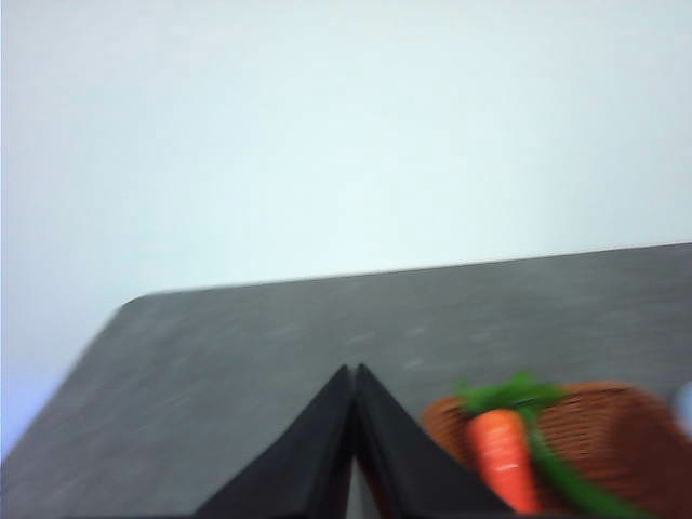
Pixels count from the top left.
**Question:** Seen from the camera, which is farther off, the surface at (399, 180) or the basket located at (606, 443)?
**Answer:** the surface at (399, 180)

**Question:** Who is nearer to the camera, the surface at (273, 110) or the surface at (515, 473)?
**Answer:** the surface at (515, 473)

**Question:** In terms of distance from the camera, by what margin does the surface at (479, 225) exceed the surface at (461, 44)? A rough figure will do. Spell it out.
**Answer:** twelve centimetres

